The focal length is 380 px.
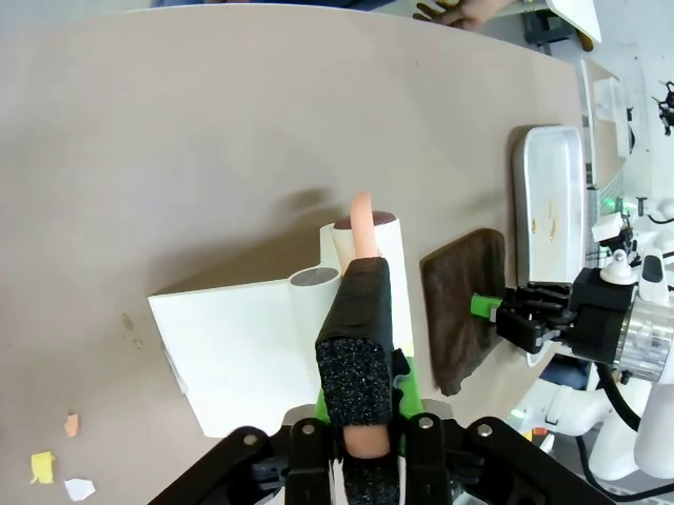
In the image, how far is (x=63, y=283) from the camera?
0.539ft

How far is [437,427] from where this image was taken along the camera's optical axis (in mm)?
96

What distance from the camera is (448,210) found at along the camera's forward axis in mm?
369

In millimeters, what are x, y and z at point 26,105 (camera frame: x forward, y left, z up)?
(136, 157, 77)

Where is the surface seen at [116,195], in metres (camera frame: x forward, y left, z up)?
(0.178, 0.117, 0.034)

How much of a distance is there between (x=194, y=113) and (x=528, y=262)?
43.9 cm

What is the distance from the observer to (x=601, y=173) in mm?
1568

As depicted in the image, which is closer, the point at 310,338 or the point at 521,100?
the point at 310,338

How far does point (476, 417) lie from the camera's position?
49.0cm

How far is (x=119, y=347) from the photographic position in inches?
7.40

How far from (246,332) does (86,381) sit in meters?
0.10

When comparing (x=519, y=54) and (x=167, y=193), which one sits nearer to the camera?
(x=167, y=193)

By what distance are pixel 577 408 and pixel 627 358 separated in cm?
58.2

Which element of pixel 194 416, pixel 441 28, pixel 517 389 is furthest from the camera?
pixel 517 389

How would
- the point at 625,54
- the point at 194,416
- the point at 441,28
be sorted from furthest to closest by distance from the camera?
the point at 625,54 → the point at 441,28 → the point at 194,416

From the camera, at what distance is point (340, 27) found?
0.836 feet

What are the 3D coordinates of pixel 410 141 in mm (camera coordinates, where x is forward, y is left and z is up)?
(319, -64, 102)

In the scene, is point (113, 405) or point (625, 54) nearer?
point (113, 405)

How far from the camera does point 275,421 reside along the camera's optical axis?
21.0 cm

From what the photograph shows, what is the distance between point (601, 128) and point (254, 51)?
2026 millimetres

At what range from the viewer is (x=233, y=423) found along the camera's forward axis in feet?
0.71

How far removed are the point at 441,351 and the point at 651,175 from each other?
353.8 centimetres

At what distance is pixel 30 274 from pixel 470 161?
39.9cm
